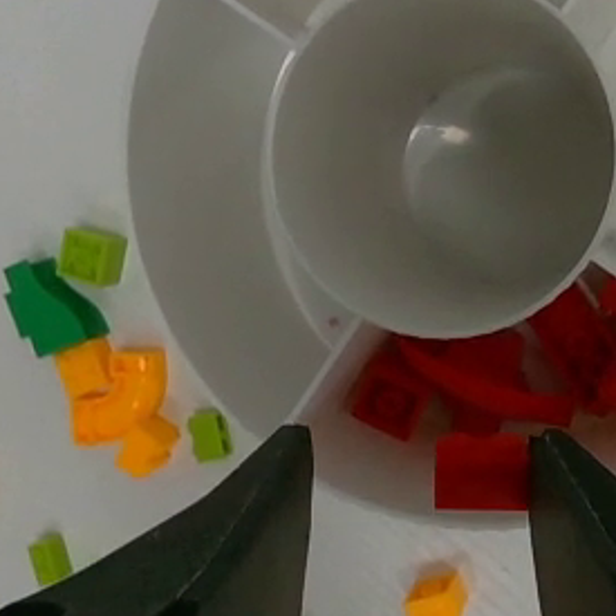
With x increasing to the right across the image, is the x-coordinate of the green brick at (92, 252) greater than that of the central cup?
no
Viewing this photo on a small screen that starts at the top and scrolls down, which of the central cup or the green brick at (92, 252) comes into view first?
the central cup
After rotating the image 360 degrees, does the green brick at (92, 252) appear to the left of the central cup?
yes
